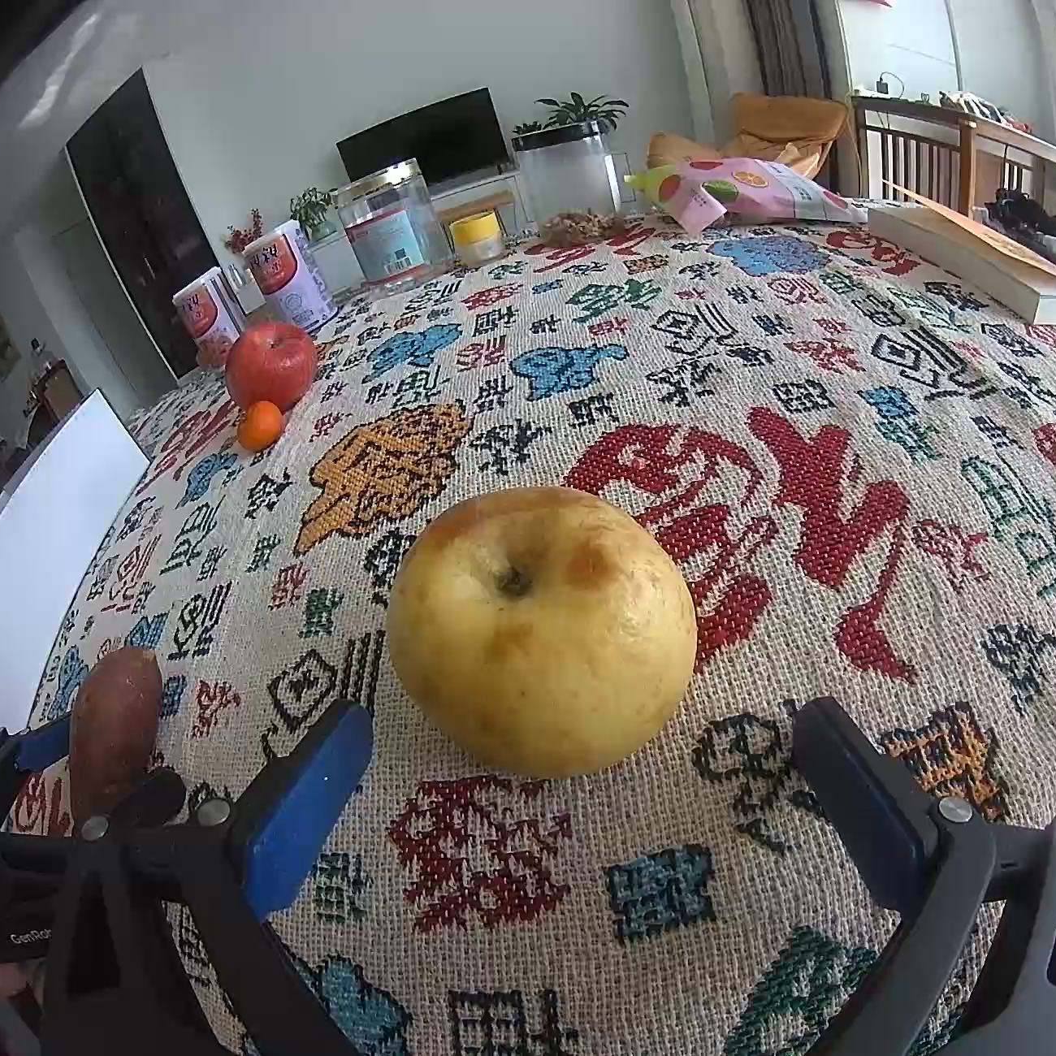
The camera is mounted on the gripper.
<question>Quick check: the yellow apple wider than 2.9 centimeters? True or false?</question>
<answer>True.</answer>
<question>which is deeper the snack bag or the yellow apple</question>
<answer>snack bag</answer>
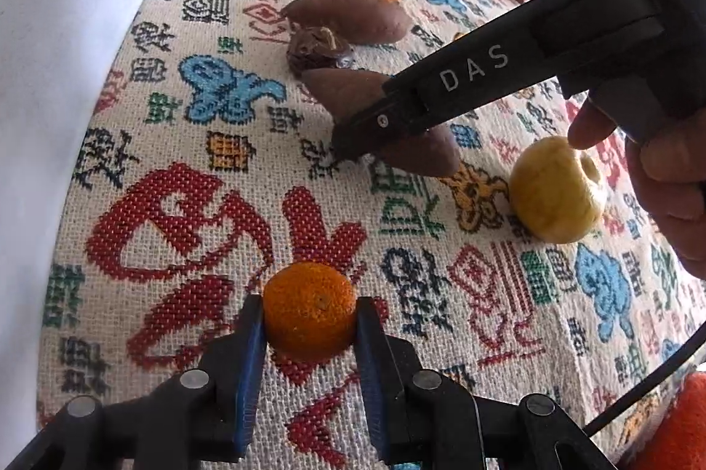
<question>Quick check: the small round orange mandarin wider than 4 centimeters? True or false?</question>
<answer>False.</answer>
